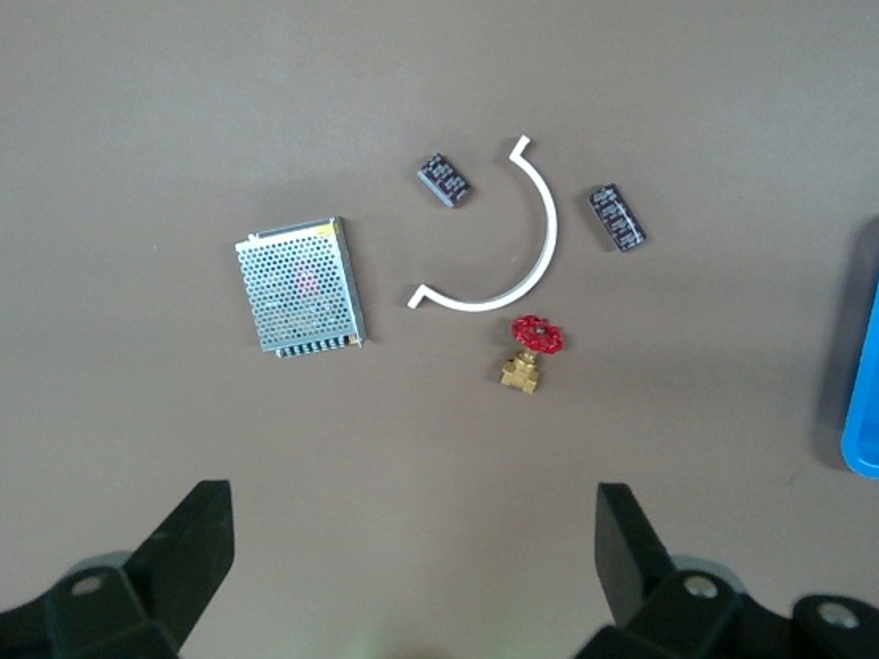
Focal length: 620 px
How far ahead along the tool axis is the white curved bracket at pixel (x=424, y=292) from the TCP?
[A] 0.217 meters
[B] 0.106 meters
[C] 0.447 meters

C

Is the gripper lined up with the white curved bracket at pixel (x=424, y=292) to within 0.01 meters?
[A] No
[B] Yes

A

